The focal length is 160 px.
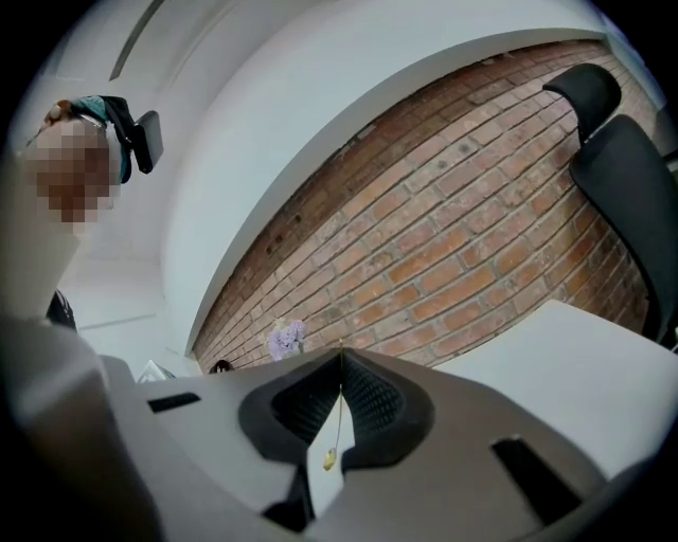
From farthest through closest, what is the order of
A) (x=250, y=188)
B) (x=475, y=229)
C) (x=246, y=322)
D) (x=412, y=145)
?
(x=246, y=322), (x=250, y=188), (x=412, y=145), (x=475, y=229)

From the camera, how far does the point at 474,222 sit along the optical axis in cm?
31.9

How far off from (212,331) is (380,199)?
152.0cm

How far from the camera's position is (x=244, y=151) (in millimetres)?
486

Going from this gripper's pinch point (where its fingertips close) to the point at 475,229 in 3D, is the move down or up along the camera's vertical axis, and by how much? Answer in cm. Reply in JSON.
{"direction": "up", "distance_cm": 15.6}

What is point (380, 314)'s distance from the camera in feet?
1.453

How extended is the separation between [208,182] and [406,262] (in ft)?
3.386

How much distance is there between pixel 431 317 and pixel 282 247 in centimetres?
56.2

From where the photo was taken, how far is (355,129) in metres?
0.376

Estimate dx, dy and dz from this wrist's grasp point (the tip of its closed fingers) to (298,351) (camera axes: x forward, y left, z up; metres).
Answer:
(0.319, 0.117, -0.181)

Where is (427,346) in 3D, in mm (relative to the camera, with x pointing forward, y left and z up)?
(386, -238, -209)

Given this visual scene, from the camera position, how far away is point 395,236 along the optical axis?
1.360ft

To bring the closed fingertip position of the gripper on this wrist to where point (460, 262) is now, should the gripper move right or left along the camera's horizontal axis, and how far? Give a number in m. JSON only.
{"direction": "right", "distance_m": 0.301}

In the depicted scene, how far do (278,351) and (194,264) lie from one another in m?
0.865

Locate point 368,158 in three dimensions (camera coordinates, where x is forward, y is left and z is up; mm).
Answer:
(427, -83, 346)

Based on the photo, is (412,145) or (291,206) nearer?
(412,145)

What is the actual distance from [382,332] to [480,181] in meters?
0.493

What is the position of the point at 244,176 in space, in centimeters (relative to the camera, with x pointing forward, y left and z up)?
(48.3, 35.4, 34.8)

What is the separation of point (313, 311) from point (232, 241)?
405 millimetres

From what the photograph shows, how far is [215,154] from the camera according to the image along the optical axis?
24.49 inches

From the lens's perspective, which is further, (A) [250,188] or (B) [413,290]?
(A) [250,188]

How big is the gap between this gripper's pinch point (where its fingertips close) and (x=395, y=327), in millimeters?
372

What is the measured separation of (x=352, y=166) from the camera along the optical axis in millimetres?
452

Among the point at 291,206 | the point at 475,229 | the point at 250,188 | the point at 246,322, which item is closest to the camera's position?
the point at 475,229

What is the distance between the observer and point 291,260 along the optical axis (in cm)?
58.6

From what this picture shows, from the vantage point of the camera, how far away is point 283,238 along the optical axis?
1.965ft

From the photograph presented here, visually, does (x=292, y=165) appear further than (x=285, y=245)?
No
